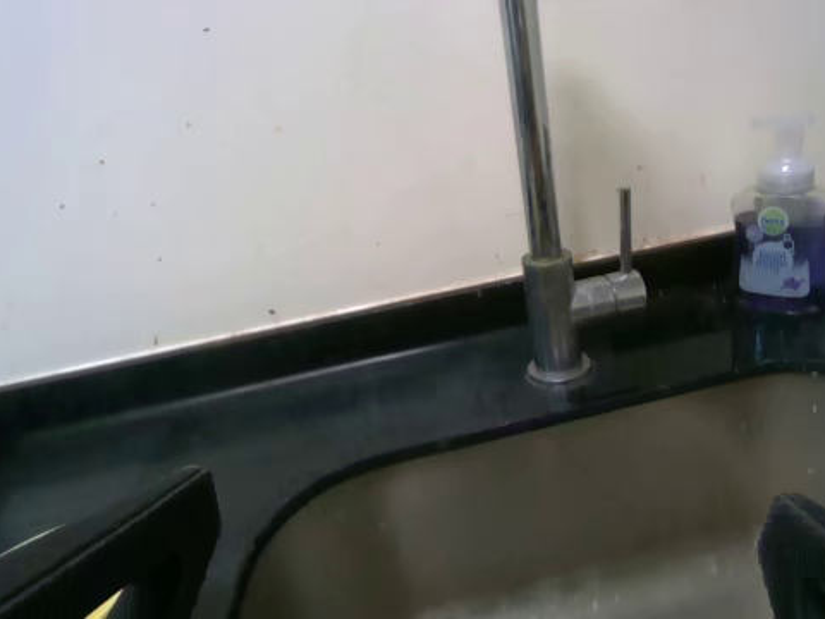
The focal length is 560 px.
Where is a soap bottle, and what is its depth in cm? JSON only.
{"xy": [784, 208], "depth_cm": 48.4}
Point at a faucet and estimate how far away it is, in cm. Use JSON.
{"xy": [566, 301], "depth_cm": 42.3}
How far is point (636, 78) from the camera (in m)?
0.493
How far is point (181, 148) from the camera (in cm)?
43.3
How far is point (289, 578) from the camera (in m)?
0.341
